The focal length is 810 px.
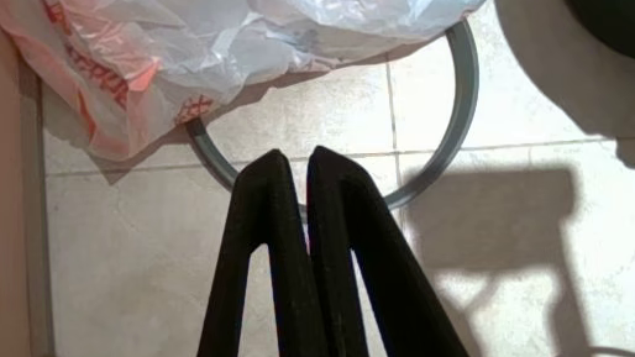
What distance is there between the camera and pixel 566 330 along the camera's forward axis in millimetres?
700

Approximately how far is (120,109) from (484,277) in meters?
0.35

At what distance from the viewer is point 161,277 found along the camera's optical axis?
663 mm

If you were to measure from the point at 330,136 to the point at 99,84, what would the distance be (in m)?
0.26

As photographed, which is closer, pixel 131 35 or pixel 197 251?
pixel 131 35

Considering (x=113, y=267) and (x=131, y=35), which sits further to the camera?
(x=113, y=267)

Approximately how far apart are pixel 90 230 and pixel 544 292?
15.17 inches

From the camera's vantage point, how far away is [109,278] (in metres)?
0.66

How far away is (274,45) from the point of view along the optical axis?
619mm

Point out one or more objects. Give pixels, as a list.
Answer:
- ring [462, 105]

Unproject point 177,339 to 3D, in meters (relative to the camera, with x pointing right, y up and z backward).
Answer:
(-0.118, -0.133, -0.658)

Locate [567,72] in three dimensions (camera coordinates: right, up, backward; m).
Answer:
(0.215, 0.092, -0.740)

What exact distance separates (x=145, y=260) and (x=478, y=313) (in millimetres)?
283

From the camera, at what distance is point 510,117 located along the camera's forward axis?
0.72 meters

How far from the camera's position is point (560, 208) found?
71.6 centimetres

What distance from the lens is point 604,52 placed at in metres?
0.75

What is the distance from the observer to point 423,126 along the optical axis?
0.71 meters
